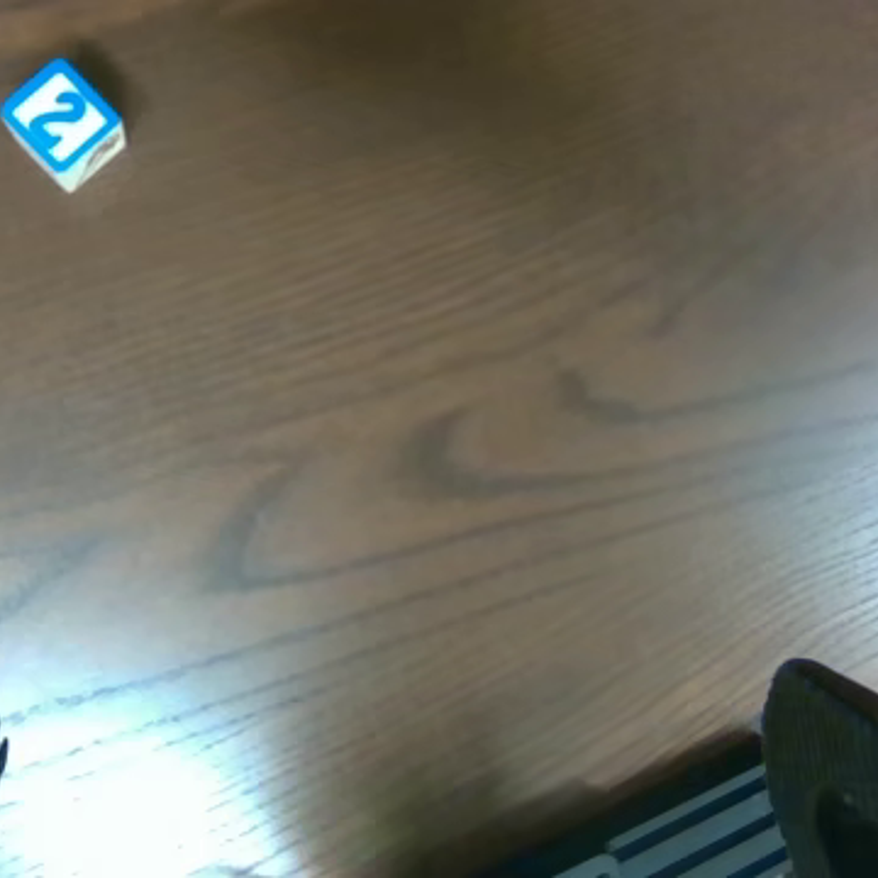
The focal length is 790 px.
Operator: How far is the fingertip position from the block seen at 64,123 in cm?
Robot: 24.9 centimetres
